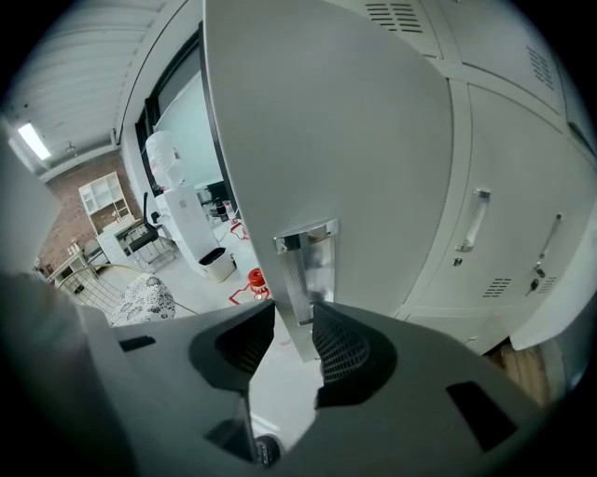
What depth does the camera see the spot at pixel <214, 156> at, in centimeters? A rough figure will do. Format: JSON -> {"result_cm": 124}
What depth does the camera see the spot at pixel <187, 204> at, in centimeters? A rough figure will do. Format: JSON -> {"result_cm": 101}
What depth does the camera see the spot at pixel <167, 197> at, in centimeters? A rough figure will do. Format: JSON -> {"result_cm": 86}
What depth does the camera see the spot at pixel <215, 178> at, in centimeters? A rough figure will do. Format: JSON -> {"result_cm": 140}
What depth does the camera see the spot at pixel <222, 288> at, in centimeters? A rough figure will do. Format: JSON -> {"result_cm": 109}
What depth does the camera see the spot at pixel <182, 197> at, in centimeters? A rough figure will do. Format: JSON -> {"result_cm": 97}
